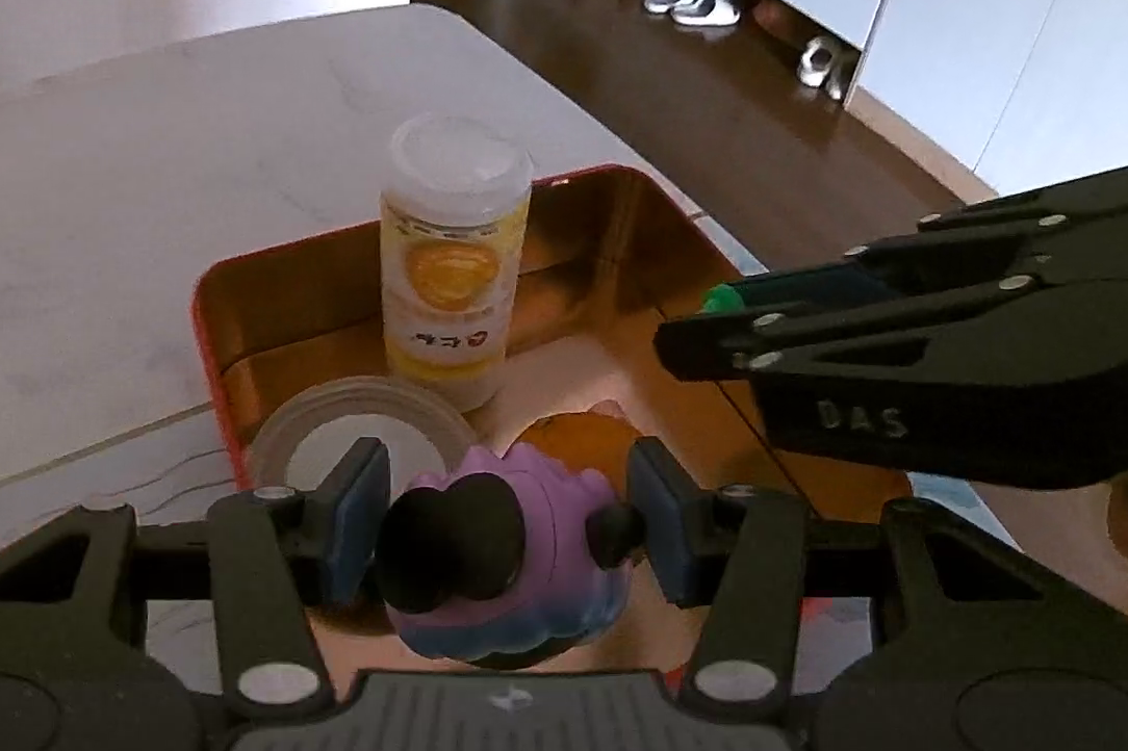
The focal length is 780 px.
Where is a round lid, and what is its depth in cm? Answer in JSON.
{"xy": [455, 173], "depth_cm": 22.1}
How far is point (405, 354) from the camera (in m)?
0.266
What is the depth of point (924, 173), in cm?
183.7
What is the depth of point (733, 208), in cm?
165.3
